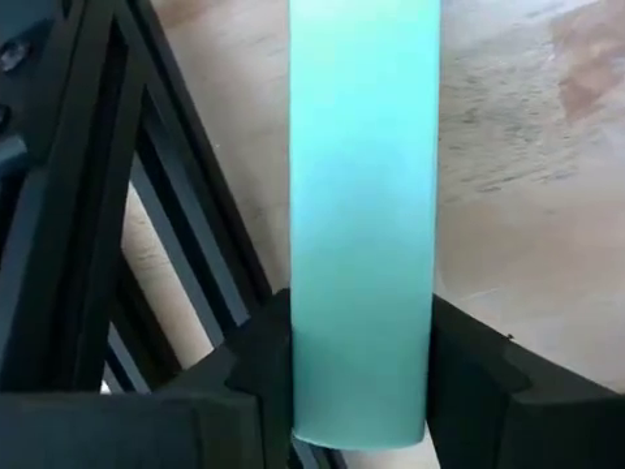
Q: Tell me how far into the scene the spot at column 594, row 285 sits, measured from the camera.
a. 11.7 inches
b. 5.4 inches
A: b
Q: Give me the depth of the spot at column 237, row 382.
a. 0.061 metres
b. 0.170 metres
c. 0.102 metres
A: a
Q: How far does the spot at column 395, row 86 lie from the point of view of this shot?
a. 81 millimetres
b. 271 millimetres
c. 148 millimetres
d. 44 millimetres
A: a
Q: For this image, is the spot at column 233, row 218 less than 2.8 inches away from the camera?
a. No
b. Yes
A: a
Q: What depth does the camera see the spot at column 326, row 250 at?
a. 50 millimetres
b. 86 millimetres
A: b
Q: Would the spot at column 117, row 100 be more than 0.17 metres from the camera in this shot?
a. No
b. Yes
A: a
